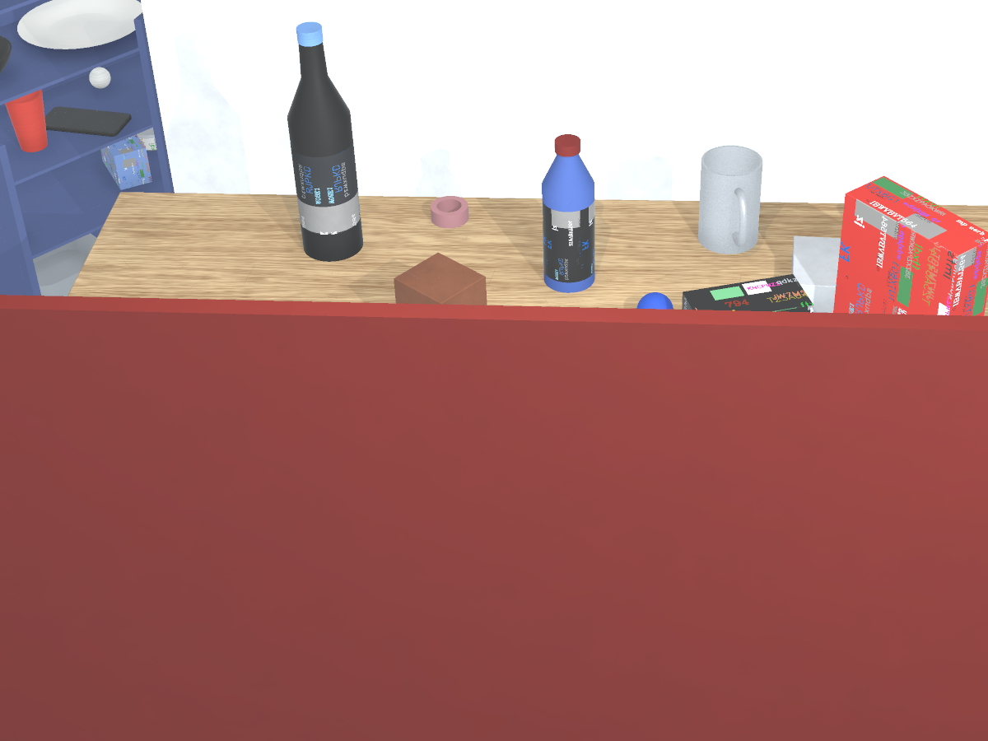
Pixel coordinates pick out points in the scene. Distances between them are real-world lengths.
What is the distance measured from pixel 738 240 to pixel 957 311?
354mm

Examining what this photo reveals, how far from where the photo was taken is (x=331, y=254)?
2.12m

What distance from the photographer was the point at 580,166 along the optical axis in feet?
6.47

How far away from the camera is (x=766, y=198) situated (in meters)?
2.49

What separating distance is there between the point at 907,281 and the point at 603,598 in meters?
0.52

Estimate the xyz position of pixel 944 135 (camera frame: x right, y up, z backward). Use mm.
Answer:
(637, 332, -2401)

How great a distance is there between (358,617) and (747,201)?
77.0 cm

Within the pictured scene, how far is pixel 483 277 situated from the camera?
193.4 centimetres

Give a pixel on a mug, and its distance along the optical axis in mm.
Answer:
(729, 199), 2060 mm

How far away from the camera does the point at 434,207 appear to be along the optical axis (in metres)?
2.18

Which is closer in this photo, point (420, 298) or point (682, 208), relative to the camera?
point (420, 298)

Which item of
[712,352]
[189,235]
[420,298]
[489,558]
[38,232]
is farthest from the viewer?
[38,232]

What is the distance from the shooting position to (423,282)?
192.9 cm

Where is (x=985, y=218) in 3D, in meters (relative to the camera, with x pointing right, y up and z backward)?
(0.621, 0.192, -2.150)

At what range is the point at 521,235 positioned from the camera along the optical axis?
215.9 centimetres

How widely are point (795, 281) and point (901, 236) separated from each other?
0.16m

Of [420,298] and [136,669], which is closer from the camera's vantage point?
[136,669]

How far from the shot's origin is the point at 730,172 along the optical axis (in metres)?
2.12
